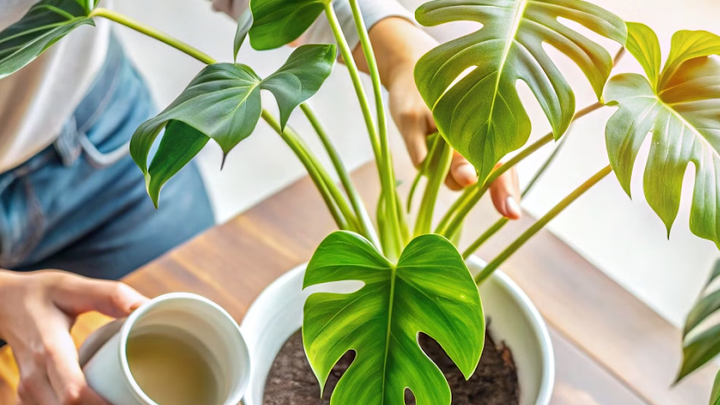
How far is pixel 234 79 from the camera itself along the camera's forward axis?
0.65m

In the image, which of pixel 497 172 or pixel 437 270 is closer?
pixel 437 270

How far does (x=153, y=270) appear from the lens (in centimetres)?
108

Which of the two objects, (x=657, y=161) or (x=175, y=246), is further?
(x=175, y=246)

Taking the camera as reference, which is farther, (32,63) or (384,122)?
(32,63)

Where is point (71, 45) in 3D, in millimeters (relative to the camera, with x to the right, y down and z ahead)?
(-327, -177, 1191)

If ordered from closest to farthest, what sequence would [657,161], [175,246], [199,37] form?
[657,161] → [175,246] → [199,37]

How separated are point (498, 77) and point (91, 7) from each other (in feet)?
1.20

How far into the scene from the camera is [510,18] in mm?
637

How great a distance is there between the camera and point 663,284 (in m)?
1.86

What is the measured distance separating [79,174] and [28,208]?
7cm

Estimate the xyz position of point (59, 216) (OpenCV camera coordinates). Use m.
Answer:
(-0.36, 0.02, 1.24)

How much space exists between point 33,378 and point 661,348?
0.58m

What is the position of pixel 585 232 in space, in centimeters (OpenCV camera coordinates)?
(43, 6, 196)

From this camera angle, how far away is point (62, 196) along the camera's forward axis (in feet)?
4.06

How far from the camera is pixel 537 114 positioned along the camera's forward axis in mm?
2042

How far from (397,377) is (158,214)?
2.47ft

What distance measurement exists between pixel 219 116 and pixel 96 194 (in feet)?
2.34

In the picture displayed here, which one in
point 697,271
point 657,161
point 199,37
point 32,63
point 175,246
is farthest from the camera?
point 199,37

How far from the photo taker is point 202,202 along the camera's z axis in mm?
1370

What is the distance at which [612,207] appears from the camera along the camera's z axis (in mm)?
2024

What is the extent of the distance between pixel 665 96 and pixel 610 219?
1370 millimetres

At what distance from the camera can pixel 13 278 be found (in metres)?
0.91
